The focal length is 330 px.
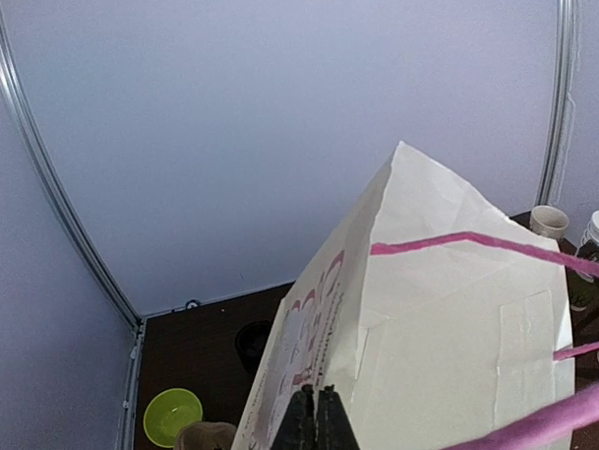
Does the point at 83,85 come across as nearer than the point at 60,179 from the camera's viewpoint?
Yes

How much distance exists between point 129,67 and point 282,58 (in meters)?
0.27

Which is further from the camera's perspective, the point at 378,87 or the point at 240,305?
the point at 240,305

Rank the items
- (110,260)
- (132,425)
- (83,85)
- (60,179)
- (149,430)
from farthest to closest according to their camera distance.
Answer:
(110,260) > (60,179) > (132,425) > (83,85) > (149,430)

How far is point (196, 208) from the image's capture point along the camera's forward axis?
0.65 meters

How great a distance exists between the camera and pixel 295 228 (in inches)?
28.11

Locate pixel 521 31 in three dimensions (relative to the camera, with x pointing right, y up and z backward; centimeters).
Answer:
(50.6, 45.4, -55.4)

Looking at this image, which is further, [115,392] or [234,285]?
[234,285]

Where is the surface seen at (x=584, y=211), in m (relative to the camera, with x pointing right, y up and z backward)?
(0.768, 0.044, -0.662)

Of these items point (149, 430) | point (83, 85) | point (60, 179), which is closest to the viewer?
point (149, 430)

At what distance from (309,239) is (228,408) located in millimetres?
393

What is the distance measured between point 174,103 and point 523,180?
0.88 m

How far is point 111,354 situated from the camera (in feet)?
2.02

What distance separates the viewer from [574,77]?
58.0 centimetres

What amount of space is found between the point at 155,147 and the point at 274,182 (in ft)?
0.80

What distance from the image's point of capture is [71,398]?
0.43m

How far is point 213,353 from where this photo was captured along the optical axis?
62.0cm

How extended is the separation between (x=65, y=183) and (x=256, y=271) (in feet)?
1.53

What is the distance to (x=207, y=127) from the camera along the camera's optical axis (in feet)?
1.88

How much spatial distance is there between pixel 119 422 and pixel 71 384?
155 mm

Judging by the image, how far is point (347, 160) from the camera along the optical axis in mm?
657

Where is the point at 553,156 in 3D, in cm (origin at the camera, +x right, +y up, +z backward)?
(70.5, 19.9, -72.2)

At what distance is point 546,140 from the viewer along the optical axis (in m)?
0.72
